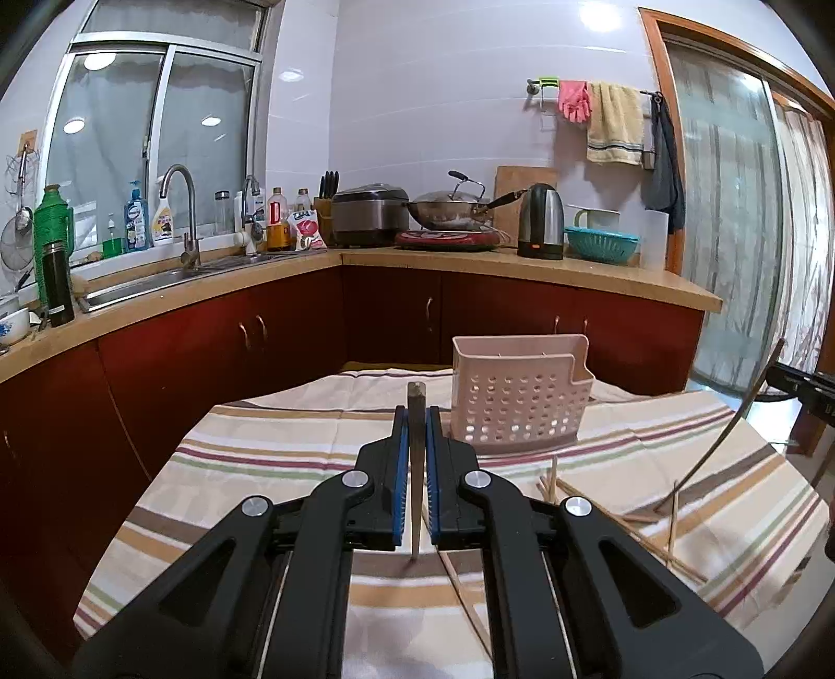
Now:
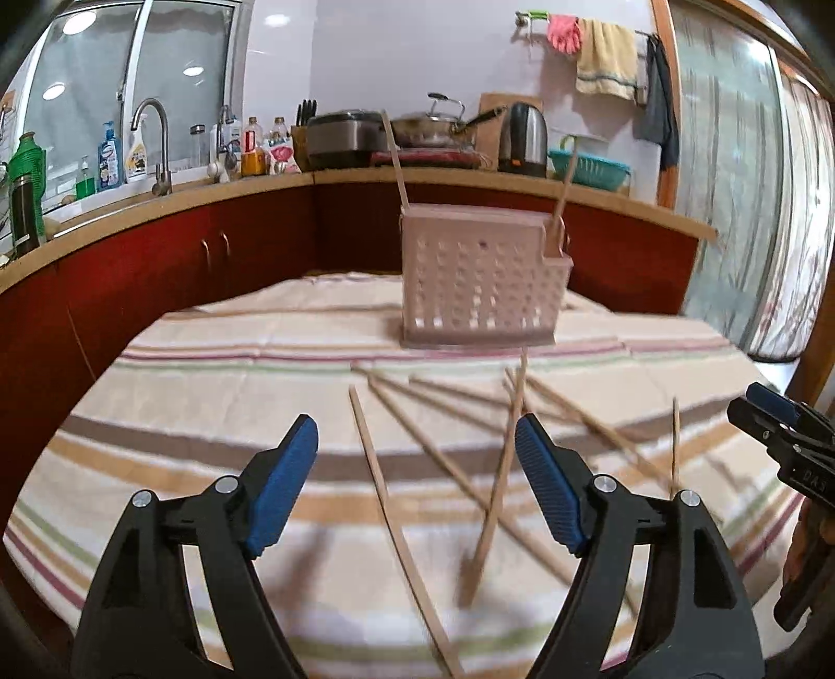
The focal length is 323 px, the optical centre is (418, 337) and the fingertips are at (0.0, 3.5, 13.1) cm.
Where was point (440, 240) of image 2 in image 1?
[489, 375]
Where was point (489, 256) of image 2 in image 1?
[529, 385]
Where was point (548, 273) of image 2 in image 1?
[576, 392]
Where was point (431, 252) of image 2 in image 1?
[481, 385]
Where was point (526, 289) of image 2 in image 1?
[557, 407]
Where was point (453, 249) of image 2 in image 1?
[500, 382]
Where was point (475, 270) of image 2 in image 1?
[517, 397]
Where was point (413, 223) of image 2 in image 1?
[467, 363]
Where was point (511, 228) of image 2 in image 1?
[547, 361]
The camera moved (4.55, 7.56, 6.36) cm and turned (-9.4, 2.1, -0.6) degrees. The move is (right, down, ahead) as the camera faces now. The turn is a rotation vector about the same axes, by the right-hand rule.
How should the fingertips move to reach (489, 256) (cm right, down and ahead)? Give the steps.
Match in image 1: (529, 385)
Lens distortion: too large to triangulate
Depth ≈ 29.7 cm
Right of the camera ≈ 6.9 cm
Down from the camera ≈ -7.8 cm
Offset = (right, down, depth) - fingertips = (6.9, -7.8, 29.7) - (0.0, 3.5, 13.1) = (6.9, -11.3, 16.6) cm
If I closed now, would that point be between the fingertips? no
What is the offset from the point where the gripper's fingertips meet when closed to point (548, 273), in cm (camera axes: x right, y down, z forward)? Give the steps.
Match in image 1: (576, 392)
Lens distortion: too large to triangulate
Depth ≈ 31.6 cm
Right of the camera ≈ 13.8 cm
Down from the camera ≈ -6.7 cm
Offset = (right, down, depth) - fingertips = (13.8, -6.7, 31.6) - (0.0, 3.5, 13.1) = (13.8, -10.2, 18.5) cm
If I closed now, would that point be between the fingertips? no
